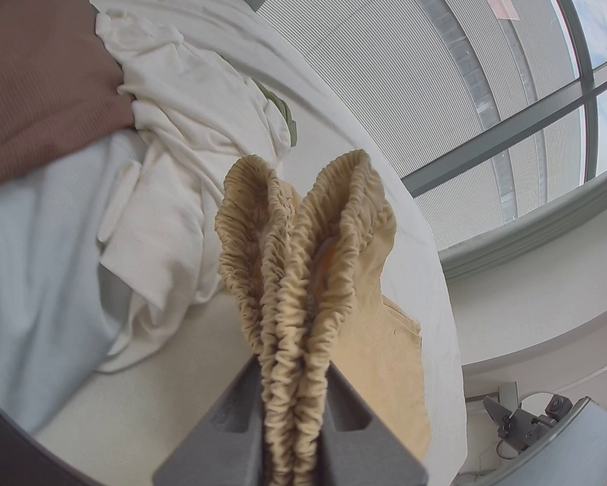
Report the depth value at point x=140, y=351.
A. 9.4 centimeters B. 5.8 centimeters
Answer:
A. 9.4 centimeters
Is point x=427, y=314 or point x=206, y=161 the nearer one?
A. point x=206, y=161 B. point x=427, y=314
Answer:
A. point x=206, y=161
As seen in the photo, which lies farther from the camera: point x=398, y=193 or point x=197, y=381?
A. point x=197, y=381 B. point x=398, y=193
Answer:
B. point x=398, y=193
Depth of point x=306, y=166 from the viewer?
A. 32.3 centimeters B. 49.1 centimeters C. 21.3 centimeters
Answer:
A. 32.3 centimeters
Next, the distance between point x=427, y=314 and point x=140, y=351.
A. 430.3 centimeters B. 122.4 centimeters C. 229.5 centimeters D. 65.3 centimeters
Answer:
D. 65.3 centimeters
